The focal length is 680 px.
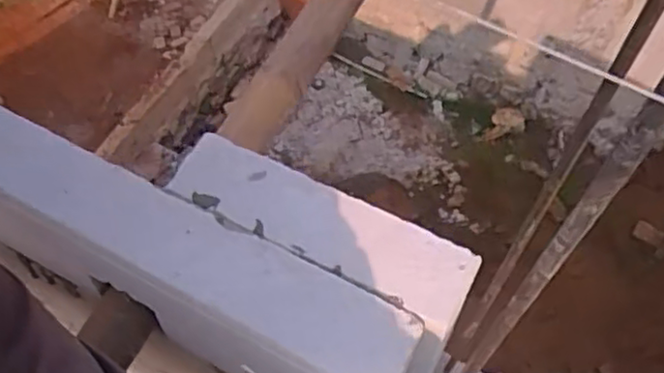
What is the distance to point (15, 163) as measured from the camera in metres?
0.597

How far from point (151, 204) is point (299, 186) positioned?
130mm

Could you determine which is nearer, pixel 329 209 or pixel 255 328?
pixel 255 328

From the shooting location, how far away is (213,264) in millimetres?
550

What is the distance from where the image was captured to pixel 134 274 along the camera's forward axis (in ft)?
1.849

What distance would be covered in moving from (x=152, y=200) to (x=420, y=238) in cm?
23.2

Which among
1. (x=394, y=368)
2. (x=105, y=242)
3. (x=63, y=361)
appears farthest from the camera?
(x=105, y=242)

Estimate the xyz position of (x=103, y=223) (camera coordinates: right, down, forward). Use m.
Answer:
(-0.196, 0.032, 0.565)

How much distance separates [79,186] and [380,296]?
0.909 ft

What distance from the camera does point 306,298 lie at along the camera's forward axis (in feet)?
1.748

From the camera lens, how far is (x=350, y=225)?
575mm

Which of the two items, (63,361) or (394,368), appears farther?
(394,368)

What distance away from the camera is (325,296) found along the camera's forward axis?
0.534m

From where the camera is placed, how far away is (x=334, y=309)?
1.730 ft

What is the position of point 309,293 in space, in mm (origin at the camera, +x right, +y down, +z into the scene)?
(-18, 85, 535)

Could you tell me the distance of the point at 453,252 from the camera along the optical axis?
56.2 cm

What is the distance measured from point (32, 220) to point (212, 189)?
166 mm

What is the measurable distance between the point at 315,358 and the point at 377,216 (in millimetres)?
138

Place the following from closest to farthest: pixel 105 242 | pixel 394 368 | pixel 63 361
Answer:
1. pixel 63 361
2. pixel 394 368
3. pixel 105 242

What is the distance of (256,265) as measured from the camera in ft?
1.799

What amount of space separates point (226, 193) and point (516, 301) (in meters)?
0.323

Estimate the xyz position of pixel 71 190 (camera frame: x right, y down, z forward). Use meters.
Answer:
(-0.228, 0.004, 0.576)

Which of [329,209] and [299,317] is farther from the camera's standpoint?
[329,209]
